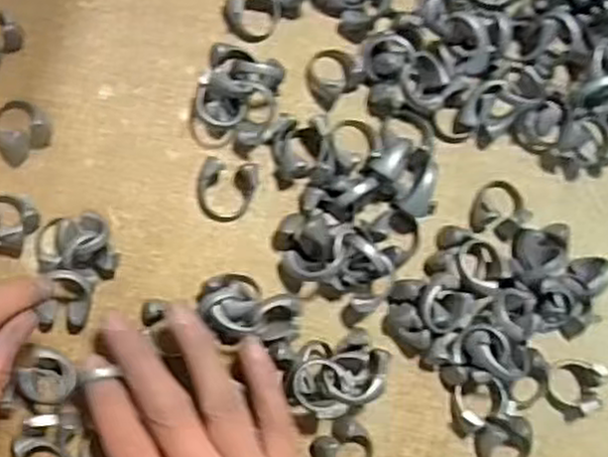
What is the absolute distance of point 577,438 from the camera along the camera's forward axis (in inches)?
13.78

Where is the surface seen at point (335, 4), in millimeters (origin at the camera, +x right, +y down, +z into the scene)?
(11, -96, 339)

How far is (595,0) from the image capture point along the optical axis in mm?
361

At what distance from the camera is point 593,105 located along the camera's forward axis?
367 mm

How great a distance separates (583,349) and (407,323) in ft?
0.296

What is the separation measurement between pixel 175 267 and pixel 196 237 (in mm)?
16

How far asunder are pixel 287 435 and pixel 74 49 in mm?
183

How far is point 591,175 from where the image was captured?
37.1cm

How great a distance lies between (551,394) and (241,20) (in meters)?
0.212

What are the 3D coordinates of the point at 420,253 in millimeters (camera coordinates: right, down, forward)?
(49, 12, 339)

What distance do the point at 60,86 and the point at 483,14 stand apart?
0.600 feet

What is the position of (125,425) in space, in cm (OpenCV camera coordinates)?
(-6.6, 7.3, 26.0)

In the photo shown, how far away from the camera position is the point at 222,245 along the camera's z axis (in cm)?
31.5

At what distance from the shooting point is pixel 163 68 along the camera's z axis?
0.319m

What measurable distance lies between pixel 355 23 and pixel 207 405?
180mm

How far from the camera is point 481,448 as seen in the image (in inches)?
13.07

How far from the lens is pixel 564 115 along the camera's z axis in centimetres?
36.1

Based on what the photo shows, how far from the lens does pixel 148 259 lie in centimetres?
30.5
